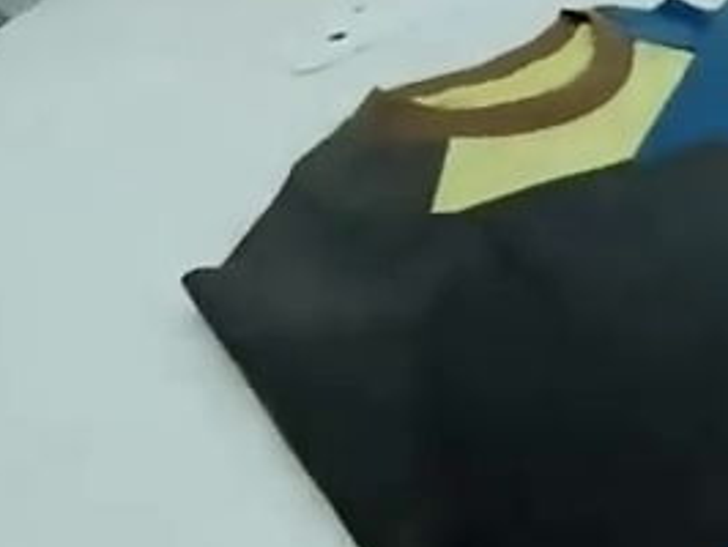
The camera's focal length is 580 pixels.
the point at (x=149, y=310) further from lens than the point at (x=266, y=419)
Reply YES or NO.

YES

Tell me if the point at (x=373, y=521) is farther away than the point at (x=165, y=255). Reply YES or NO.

NO

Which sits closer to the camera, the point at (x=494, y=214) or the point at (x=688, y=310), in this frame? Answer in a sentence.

The point at (x=688, y=310) is closer to the camera.

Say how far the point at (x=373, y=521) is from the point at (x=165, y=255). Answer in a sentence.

It's about 5.4 inches.

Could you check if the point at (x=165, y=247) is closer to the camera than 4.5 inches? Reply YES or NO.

NO

